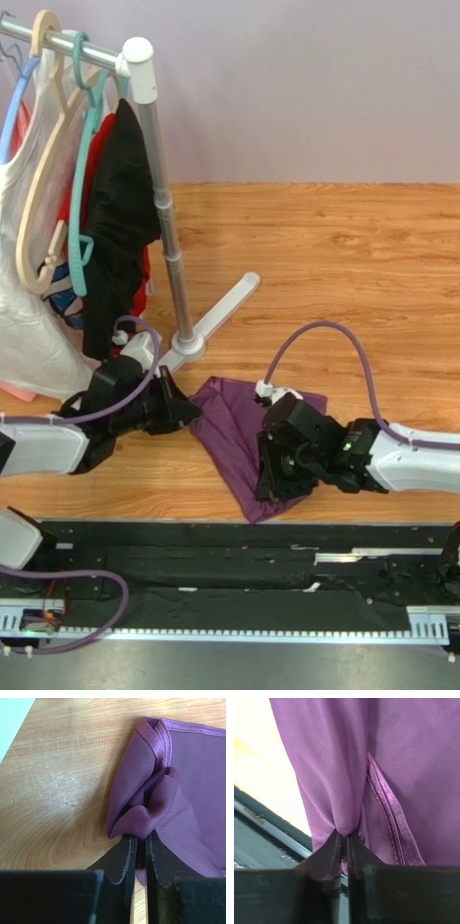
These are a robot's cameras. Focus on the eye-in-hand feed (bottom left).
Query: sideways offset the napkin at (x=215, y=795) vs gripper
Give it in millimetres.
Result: right by 71 mm
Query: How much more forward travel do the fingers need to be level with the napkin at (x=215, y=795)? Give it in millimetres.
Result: 66 mm
